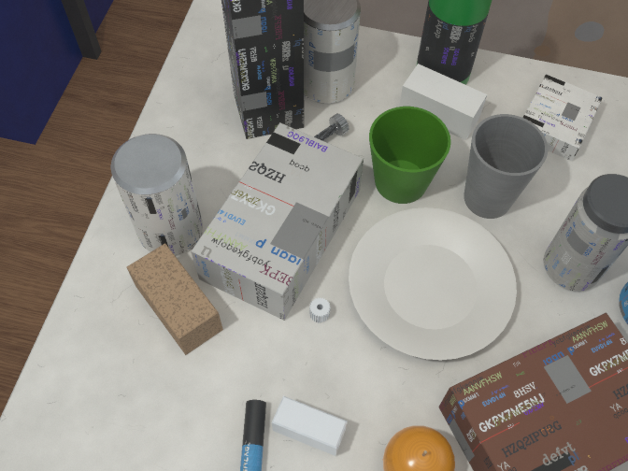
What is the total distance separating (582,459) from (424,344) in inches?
6.72

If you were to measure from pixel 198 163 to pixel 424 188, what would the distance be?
247mm

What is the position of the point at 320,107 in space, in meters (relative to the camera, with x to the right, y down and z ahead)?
(0.007, -0.149, 0.826)

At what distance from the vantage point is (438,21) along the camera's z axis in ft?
2.48

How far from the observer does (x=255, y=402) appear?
0.64 metres

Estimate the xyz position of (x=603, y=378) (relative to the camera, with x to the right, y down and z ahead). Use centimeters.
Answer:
(25.0, 12.4, 60.4)

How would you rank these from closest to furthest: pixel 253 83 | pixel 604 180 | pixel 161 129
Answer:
pixel 604 180 → pixel 253 83 → pixel 161 129

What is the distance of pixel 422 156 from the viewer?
76.6 cm

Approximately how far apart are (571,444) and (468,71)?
17.26 inches

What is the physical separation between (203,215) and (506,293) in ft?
1.05

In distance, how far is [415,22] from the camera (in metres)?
1.12

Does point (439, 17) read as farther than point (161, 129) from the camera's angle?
No

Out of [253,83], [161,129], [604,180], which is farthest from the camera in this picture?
[161,129]

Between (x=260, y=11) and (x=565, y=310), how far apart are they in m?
0.41

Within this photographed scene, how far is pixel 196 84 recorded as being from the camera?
0.84 metres

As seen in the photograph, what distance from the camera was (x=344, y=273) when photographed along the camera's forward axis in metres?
0.72

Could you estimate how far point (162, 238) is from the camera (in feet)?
2.27

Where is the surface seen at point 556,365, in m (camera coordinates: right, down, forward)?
(0.211, 0.113, 0.610)

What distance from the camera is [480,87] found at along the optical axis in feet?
2.77

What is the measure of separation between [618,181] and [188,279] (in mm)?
399

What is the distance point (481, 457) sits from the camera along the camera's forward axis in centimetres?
58.9

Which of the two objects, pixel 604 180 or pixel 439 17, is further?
pixel 439 17
